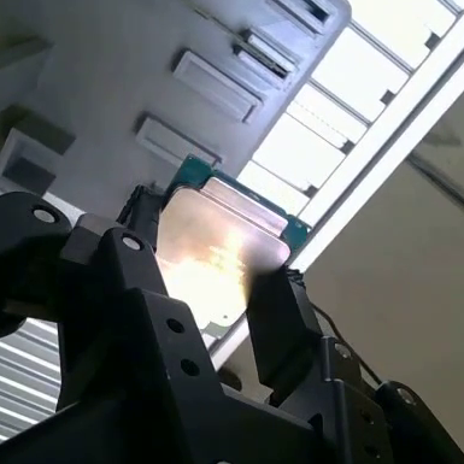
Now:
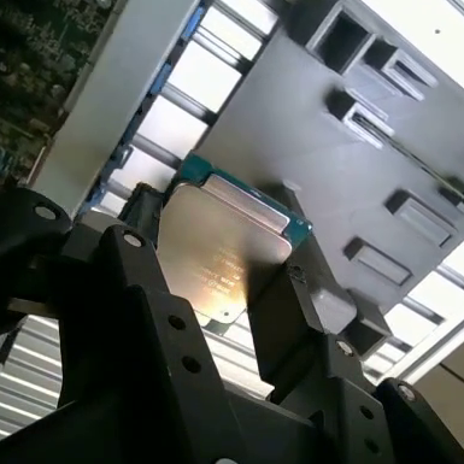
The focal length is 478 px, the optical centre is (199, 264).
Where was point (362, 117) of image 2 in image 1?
out of view
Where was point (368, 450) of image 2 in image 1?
on the gripper
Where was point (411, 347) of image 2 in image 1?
hidden
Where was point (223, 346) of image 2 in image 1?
hidden
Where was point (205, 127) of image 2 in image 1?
out of view
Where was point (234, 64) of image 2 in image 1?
out of view
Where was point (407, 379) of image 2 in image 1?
hidden
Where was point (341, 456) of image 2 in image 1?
on the gripper
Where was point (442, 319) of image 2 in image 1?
hidden
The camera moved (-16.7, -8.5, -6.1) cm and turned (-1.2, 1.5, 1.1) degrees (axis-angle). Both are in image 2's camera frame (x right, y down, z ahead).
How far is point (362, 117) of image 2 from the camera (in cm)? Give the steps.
In image 1: out of view, so can't triangulate
Depth ≈ 29.8 cm
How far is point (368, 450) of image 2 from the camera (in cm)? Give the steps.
In image 1: it moves with the camera, so can't triangulate
Depth ≈ 8.2 cm
